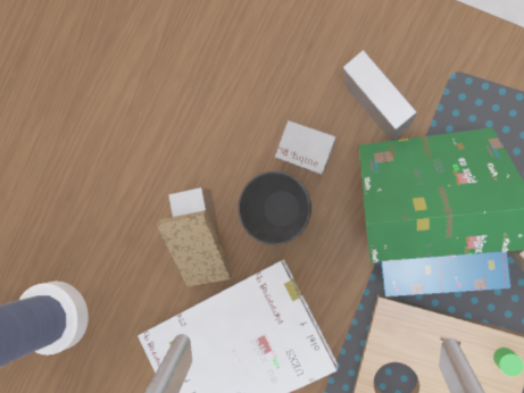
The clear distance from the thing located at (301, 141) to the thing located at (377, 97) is 4.6 cm.
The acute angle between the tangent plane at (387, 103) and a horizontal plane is 0°.
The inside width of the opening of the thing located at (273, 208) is 7.7 cm.
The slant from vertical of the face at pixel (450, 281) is 90°.
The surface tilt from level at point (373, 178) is 48°.
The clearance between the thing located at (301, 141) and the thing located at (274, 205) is 1.8 cm.
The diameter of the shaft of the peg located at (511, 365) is 2.2 cm.
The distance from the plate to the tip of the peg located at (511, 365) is 2.1 cm.
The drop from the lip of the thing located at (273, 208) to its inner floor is 3.9 cm.
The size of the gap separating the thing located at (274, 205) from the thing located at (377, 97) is 10.7 cm.
